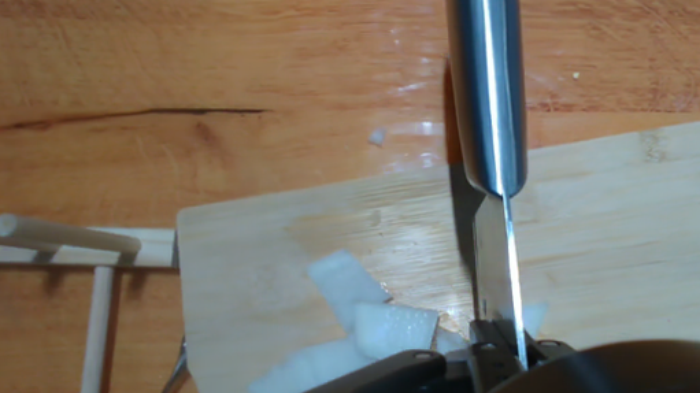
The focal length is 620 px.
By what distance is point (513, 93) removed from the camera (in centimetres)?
17.4

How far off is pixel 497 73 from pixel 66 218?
0.269 metres

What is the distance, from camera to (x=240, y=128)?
13.61 inches

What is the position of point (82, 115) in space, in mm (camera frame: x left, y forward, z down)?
(150, 362, -46)

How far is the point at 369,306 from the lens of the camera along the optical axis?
280 mm

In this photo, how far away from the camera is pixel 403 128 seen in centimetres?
33.0

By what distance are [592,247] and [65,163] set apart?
0.285 meters

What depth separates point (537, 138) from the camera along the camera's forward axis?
316 millimetres

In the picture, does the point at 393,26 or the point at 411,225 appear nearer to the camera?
the point at 411,225

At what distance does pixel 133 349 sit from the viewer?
33.0 centimetres

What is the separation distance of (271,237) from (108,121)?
4.90 inches

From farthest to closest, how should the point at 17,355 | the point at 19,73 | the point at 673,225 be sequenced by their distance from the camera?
the point at 19,73, the point at 17,355, the point at 673,225

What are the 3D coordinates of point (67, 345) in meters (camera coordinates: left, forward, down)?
(0.147, 0.338, 0.078)

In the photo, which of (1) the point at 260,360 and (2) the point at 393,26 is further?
(2) the point at 393,26

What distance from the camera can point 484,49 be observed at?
0.174 meters

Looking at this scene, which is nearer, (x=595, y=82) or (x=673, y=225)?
(x=673, y=225)

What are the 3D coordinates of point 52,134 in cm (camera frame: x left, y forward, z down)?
(16.7, 36.3, -3.5)

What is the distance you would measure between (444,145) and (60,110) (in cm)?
21.9

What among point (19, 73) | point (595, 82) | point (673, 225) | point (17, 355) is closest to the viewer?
point (673, 225)

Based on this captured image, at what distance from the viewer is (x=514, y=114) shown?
175 millimetres

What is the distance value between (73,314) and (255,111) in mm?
144

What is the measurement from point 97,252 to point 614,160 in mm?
259

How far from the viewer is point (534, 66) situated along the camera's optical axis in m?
0.324
